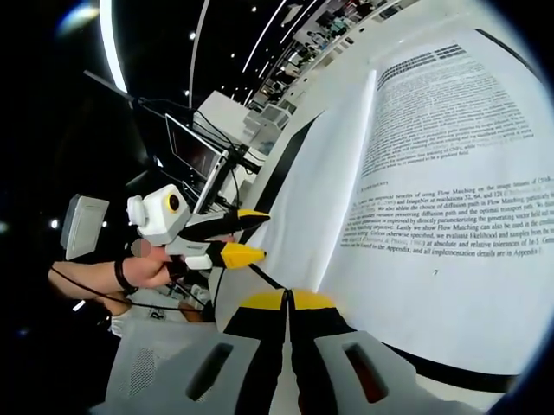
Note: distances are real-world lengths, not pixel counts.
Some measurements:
The distance separating point 196,117 and point 267,273 is roughly 4.91 m.
Looking through the camera, point 174,213 is about 0.21 m away.
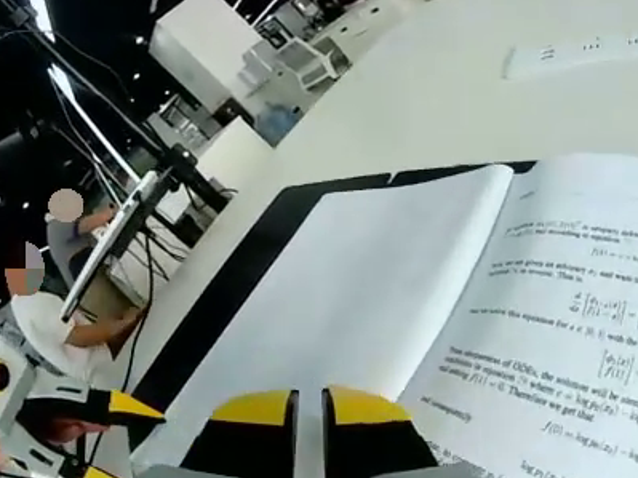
The distance separating point 438,138 and point 119,219 is roughly 0.42 m.
Looking through the camera, point 438,138 is about 0.24 m away.
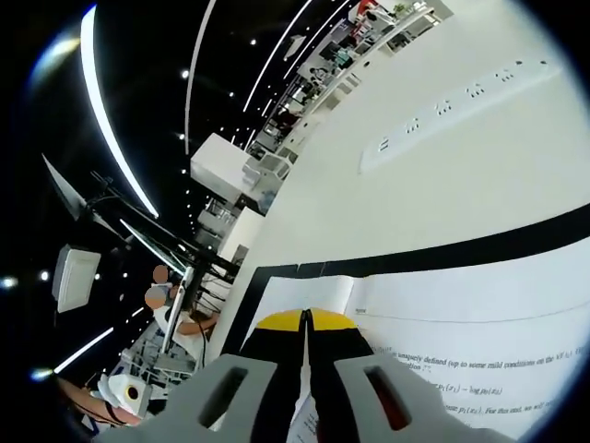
The distance separating point 382,340 and point 212,220 is roughly 5.19 m.
Looking through the camera, point 382,340 is about 0.07 m away.
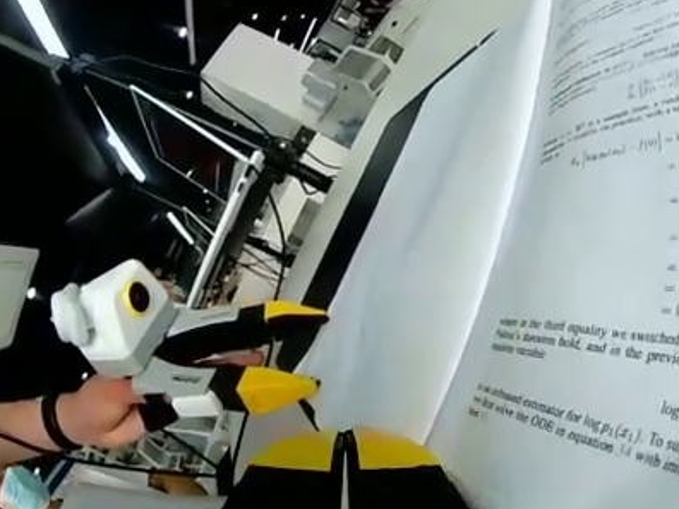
The distance separating point 564,371 and point 189,33 is roughly 4.56 m.
Looking through the camera, point 624,393 is about 0.05 m away.
